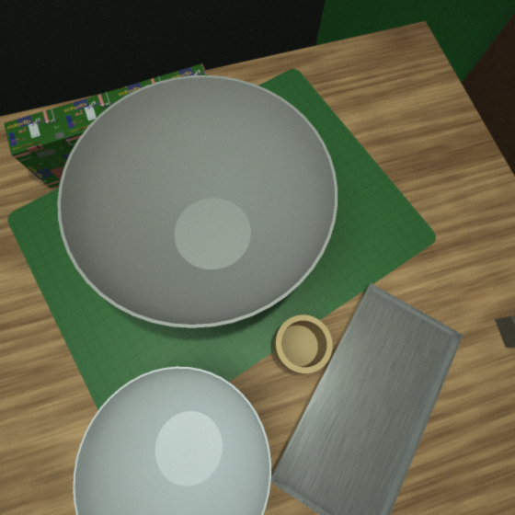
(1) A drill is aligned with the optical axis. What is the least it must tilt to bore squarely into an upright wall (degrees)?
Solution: 73 deg
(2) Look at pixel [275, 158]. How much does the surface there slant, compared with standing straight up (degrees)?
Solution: 34 deg
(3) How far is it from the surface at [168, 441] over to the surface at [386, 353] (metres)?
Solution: 0.21 metres
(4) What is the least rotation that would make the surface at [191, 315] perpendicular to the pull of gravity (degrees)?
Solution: 64 deg
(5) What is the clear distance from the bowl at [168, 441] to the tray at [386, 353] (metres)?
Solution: 0.03 metres
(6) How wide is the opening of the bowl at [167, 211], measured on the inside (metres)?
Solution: 0.21 metres
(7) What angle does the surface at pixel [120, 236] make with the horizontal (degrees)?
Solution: 55 deg
